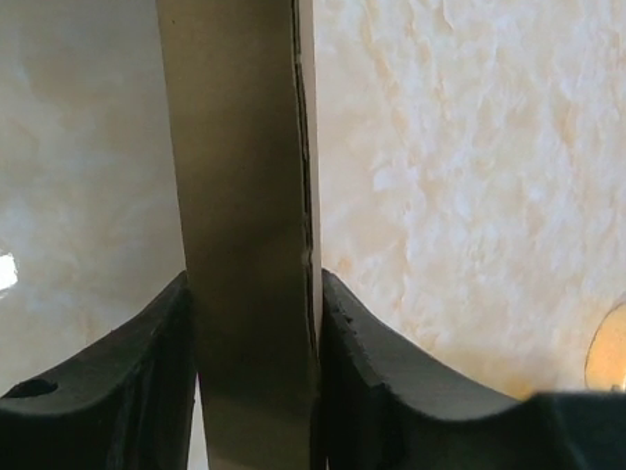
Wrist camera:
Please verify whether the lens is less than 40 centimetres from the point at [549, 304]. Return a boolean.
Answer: false
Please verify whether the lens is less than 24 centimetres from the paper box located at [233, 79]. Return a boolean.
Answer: true
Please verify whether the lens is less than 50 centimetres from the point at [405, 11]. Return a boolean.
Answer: true
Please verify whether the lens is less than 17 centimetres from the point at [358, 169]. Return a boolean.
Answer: false
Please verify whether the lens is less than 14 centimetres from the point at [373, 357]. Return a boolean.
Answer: true
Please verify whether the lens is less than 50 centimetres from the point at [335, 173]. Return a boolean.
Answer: true
